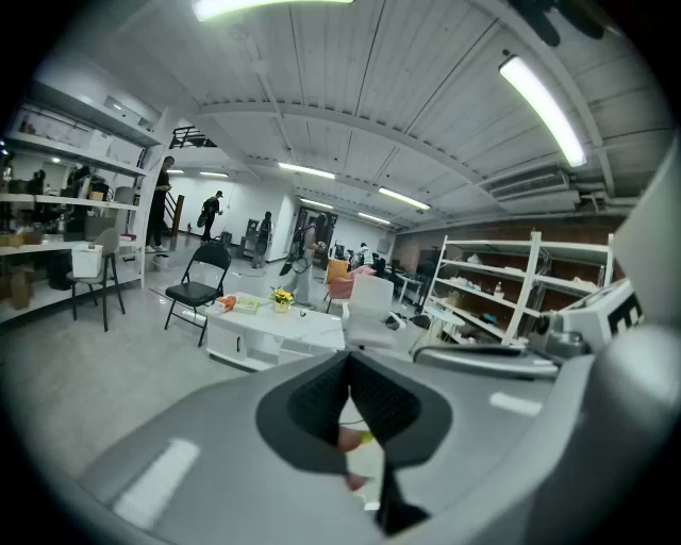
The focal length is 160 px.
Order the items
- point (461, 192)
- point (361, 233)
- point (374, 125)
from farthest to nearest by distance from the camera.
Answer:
point (361, 233), point (461, 192), point (374, 125)

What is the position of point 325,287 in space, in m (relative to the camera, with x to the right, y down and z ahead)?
(-0.511, 0.410, 3.975)

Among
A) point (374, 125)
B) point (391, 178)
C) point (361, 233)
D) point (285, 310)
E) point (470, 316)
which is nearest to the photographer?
point (285, 310)

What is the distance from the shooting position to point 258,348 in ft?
3.815

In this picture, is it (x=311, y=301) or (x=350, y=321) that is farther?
(x=311, y=301)

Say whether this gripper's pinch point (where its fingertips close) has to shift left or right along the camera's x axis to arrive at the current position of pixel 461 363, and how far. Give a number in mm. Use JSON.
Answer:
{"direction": "right", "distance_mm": 70}

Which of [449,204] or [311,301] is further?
[449,204]

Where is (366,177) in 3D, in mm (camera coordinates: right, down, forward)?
(502, -2256, 3487)

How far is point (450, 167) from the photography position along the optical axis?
1908 millimetres

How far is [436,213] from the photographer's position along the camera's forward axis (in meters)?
4.019

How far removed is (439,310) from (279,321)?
1.780 m

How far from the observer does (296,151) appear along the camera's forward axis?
2.924 metres

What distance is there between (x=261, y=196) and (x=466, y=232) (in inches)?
230.98

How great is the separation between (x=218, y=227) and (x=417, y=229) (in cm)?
678.6

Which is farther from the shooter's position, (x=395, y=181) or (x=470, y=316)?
(x=395, y=181)

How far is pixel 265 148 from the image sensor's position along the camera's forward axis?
290.4 centimetres

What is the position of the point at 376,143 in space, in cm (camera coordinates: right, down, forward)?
(50.2, -211.0, 219.2)

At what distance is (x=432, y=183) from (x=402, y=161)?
0.861m

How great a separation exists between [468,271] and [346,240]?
3.703 m

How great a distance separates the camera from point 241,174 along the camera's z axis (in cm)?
416.8

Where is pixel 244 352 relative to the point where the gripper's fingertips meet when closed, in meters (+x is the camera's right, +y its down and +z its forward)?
(-0.731, 0.528, 0.851)

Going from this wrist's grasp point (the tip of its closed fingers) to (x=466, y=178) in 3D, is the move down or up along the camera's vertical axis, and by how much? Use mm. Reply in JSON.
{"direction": "up", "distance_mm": 1533}

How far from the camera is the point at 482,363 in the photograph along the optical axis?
0.077m

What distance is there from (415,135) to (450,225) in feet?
9.778

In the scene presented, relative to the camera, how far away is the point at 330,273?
2836 millimetres

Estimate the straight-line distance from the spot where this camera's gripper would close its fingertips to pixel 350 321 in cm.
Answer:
143.5

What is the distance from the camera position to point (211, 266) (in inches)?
116.49
